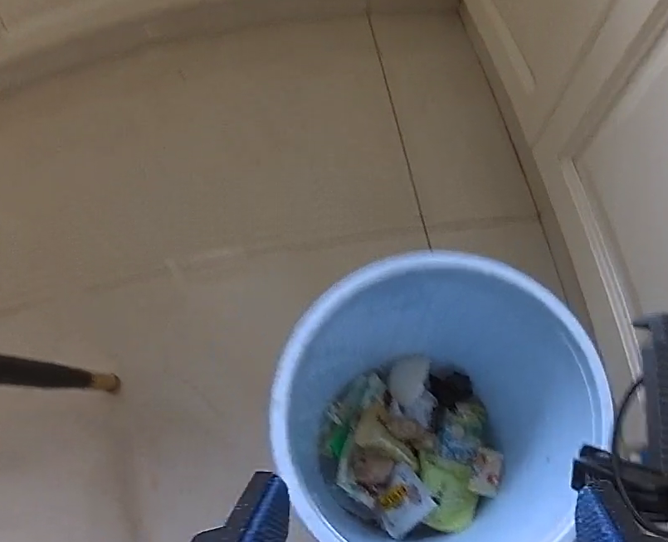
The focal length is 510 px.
[INFO] pixel 362,71 observed depth: 94.7 cm
[INFO] depth offset pixel 192,278 relative to pixel 636,26: 24.3 cm
[INFO] depth to pixel 184,117: 90.4 cm
[INFO] distance from pixel 184,117 to pixel 362,71: 33.3 cm
[INFO] viewer distance to pixel 490,225: 81.1 cm
[INFO] distance camera to pixel 496,247: 79.4 cm
[INFO] camera depth of pixel 497,204: 82.8 cm
